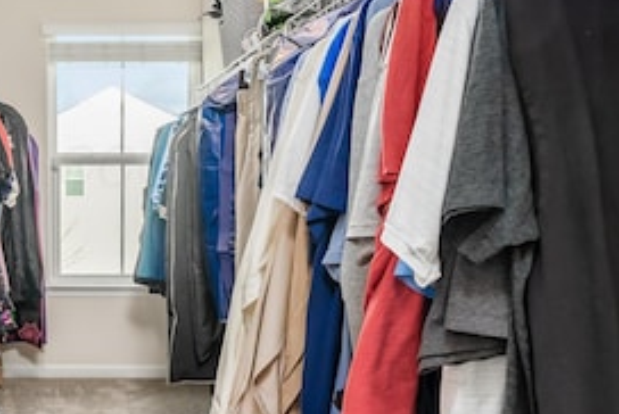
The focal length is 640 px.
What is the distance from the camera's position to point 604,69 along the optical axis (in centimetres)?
69

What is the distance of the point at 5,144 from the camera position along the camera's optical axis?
2.41 meters

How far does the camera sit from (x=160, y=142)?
3004 millimetres

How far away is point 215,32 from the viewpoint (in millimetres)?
3500

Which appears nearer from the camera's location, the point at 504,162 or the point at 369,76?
the point at 504,162

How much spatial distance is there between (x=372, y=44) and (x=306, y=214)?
0.29m

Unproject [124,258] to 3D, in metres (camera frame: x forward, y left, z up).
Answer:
(3.61, 1.10, -0.30)

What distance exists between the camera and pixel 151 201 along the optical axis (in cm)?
286

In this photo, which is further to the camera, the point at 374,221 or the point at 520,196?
the point at 374,221

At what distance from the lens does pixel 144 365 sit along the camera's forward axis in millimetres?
3552

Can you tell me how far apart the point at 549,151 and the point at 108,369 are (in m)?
3.30

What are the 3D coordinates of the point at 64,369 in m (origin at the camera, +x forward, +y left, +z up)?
(3.45, 1.39, -0.91)

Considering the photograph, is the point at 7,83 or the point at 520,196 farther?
the point at 7,83

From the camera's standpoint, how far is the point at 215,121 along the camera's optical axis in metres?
2.26

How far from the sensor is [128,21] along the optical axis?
11.2 feet

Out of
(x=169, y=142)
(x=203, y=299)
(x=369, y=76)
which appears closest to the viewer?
(x=369, y=76)

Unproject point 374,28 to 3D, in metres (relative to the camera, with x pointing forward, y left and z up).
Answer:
(0.99, -0.09, 0.28)

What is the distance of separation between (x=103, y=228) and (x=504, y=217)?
3244 mm

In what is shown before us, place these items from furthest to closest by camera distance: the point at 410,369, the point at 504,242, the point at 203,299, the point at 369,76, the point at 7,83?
the point at 7,83 → the point at 203,299 → the point at 369,76 → the point at 410,369 → the point at 504,242

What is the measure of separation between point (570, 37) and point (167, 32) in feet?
10.2

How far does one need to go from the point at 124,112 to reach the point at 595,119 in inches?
126

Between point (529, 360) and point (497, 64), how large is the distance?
0.29m

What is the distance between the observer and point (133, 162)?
3.59 metres
